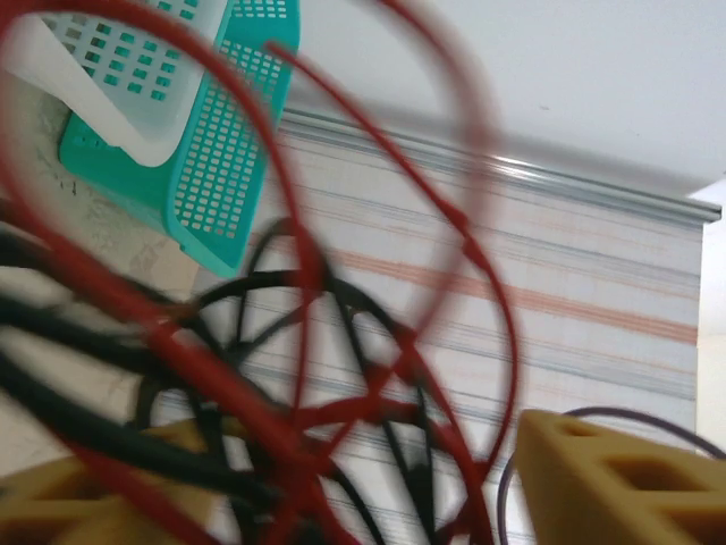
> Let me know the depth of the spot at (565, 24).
Roughly 60.8 centimeters.
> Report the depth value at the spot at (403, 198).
I'd say 85.3 centimeters.
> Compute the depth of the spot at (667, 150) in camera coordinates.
It's 83.2 centimeters away.
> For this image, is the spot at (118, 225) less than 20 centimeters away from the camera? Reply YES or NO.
NO.
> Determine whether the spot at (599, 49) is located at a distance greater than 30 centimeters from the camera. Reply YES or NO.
YES.
